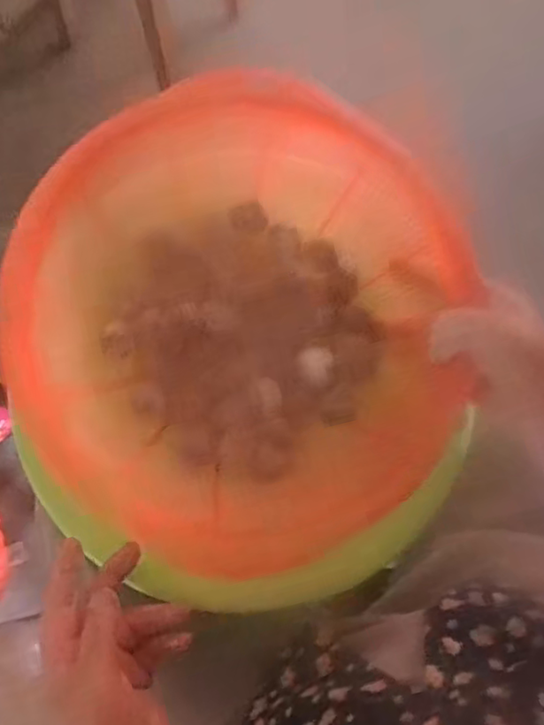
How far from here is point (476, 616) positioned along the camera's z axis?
0.379 meters

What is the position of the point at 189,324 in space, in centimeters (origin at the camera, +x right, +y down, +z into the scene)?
(-5.8, -2.6, 43.4)

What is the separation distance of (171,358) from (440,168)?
3.460ft

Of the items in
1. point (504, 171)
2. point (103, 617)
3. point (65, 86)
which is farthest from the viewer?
point (504, 171)

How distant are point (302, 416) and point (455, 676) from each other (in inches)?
7.19

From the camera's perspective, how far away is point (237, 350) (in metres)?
0.440

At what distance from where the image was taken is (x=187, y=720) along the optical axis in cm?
46.5

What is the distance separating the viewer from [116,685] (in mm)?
348

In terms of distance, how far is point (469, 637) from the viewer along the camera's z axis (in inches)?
14.69

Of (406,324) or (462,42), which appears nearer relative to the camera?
(406,324)

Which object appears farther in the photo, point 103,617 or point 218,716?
point 218,716

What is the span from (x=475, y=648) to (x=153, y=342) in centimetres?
27.6

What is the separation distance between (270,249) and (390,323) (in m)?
0.101

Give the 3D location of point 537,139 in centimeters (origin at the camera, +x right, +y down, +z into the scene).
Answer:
(49.2, -41.6, 120.0)

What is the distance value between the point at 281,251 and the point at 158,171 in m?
0.102

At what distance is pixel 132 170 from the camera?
41.4 centimetres

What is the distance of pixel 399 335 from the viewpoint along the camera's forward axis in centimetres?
44.4

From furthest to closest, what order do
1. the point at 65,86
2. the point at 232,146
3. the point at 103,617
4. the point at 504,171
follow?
1. the point at 504,171
2. the point at 65,86
3. the point at 232,146
4. the point at 103,617

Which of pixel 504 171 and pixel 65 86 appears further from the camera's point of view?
pixel 504 171

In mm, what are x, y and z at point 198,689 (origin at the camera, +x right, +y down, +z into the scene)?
(-57, 250, 472)

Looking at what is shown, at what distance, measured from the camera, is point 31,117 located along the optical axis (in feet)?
3.672

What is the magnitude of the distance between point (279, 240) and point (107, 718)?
32.3cm

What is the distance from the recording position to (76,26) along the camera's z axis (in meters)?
1.119
